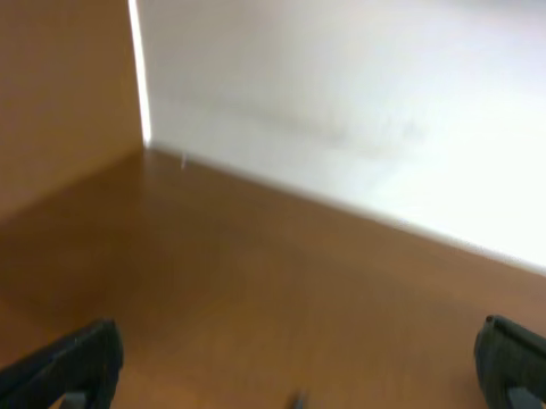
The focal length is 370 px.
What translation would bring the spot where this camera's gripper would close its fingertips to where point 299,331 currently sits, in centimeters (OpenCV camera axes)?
(2.6, 11.9, 34.9)

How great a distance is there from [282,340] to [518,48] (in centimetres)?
48.6

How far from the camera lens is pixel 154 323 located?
17.17 inches

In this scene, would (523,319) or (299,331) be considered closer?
(299,331)

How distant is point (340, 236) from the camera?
604 mm

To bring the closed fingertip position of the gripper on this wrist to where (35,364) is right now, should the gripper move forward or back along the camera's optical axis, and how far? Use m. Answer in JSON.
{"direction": "back", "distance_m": 0.024}

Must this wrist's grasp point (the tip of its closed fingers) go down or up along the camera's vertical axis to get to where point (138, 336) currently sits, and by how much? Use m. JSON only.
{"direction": "down", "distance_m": 0.113}

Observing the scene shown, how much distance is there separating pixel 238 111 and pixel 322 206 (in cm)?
23.6

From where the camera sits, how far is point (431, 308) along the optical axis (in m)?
0.491

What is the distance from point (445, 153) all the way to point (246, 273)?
1.191 feet

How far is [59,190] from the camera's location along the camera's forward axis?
0.634m

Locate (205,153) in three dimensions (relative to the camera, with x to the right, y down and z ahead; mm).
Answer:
(-138, -105, 780)

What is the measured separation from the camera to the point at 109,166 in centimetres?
71.1

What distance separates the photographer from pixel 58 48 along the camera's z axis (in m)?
0.580

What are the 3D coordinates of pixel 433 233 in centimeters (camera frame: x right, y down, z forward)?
(28.7, 5.2, 63.5)

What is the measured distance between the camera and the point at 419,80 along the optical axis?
53.6 centimetres

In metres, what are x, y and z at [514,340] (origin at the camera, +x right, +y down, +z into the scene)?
(0.052, 0.029, 0.075)

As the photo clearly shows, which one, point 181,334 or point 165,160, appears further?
point 165,160

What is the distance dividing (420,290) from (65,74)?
63.5 centimetres

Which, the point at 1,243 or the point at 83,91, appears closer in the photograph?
the point at 1,243

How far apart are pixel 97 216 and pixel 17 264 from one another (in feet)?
0.406

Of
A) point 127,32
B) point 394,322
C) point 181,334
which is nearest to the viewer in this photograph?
point 181,334

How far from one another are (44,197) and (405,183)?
592 mm

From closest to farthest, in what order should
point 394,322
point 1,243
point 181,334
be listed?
point 181,334
point 394,322
point 1,243

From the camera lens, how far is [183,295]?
0.473 meters

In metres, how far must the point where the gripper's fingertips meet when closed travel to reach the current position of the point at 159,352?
0.360

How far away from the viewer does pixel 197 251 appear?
542 millimetres
